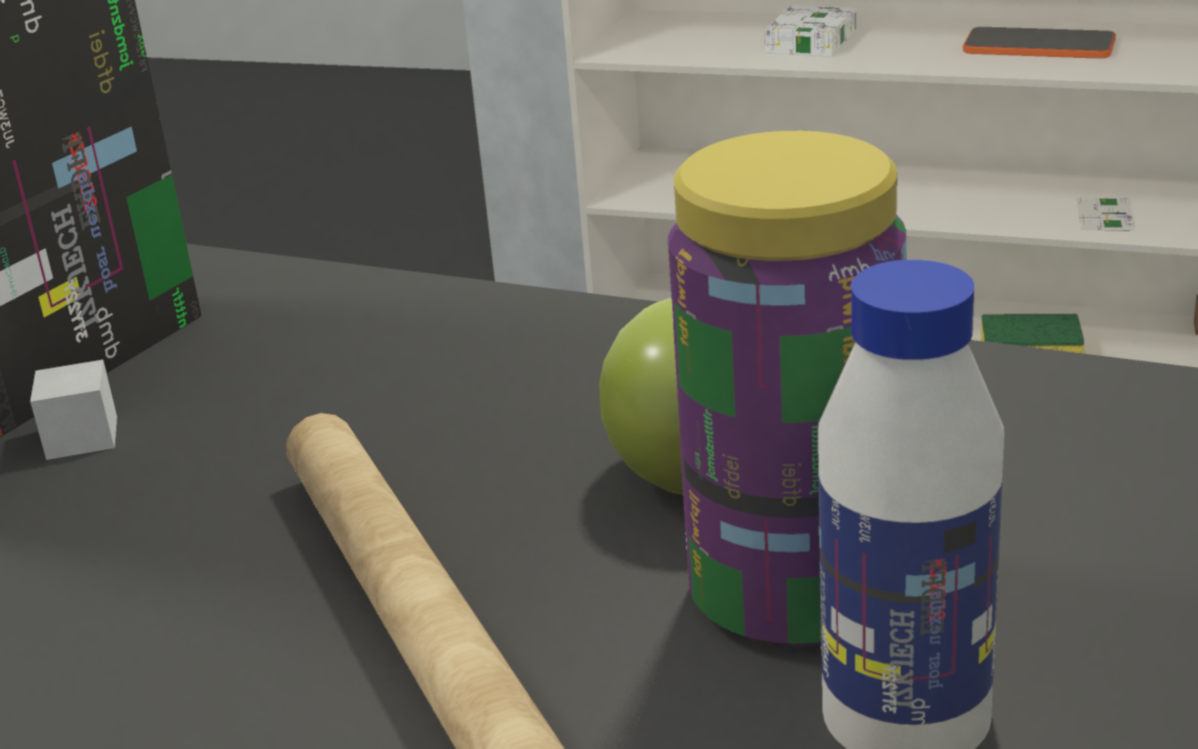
Is the bottle at (910,518) more in the foreground than the point at (94,199)?
A: No
B: Yes
Answer:
B
Now determine: the jar at (767,358) or the block at (74,409), which is farther from the camera?
A: the jar
B: the block
Answer:
B
How far away from the viewer does the point at (373,479) sit?
A: 56.3 cm
B: 29.3 cm
Answer:
A
delta depth the point at (107,439) vs the point at (439,669)?
A: 4.3 cm
B: 33.9 cm
C: 17.0 cm
D: 8.5 cm
Answer:
C
